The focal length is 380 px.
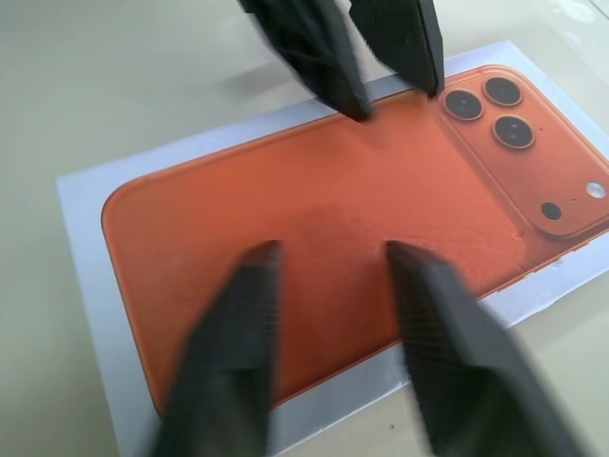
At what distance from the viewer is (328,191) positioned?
113 mm

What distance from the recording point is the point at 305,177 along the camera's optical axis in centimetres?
11.4

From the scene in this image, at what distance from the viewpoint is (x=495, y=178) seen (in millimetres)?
121

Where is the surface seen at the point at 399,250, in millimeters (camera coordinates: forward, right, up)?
(97, 26, -6)

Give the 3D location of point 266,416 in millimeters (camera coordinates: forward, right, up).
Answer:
(69, -6, -35)

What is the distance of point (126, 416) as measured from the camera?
0.266ft

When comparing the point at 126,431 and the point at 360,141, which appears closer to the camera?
the point at 126,431

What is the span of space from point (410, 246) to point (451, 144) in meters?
0.046

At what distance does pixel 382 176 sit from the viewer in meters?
0.118

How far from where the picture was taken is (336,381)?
0.087 metres

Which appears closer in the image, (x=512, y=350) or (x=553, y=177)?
(x=512, y=350)

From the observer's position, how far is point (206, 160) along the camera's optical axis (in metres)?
0.115

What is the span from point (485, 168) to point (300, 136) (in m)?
0.062

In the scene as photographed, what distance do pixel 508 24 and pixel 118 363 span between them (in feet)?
0.826

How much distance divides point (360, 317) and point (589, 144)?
0.121 metres

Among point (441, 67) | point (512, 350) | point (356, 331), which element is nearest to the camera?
point (512, 350)

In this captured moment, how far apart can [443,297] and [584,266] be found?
0.228ft

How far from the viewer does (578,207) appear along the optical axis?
12.4 centimetres

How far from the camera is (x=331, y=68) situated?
0.410 ft

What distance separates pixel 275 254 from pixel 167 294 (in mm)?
29

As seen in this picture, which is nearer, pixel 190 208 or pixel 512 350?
pixel 512 350

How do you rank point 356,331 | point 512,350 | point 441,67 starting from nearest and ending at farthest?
point 512,350, point 356,331, point 441,67

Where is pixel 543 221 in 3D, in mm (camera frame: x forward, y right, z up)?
(115, 76, 2)
